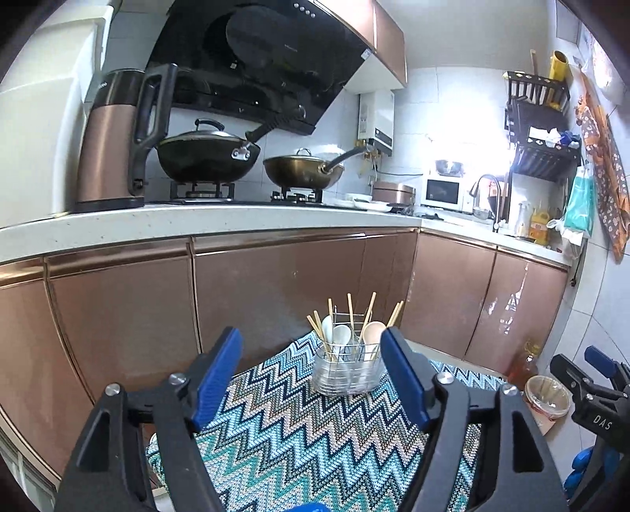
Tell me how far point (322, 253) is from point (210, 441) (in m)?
0.501

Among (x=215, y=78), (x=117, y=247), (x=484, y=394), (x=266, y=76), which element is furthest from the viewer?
(x=266, y=76)

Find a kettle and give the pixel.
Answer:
[114,141]

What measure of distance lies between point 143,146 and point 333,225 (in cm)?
48.1

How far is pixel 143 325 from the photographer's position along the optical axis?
12.70 inches

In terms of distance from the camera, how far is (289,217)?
1.655 feet

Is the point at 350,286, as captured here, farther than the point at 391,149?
No

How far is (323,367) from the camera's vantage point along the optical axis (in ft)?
1.361

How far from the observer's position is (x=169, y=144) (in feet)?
1.571

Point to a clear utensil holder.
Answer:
(347, 371)

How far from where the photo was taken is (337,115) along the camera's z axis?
1352mm

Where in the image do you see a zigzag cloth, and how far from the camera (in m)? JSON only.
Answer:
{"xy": [299, 433], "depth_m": 0.332}

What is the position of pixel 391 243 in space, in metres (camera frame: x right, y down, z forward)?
(0.334, -0.091, 0.964)

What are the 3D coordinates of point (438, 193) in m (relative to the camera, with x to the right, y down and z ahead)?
(0.939, -0.533, 1.559)

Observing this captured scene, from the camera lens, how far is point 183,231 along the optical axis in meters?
0.342

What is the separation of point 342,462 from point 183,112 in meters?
1.137

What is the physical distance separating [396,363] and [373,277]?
0.826 metres

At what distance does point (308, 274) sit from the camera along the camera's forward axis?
60.9 centimetres

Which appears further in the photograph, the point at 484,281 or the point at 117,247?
the point at 484,281

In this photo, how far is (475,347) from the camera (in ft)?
3.439
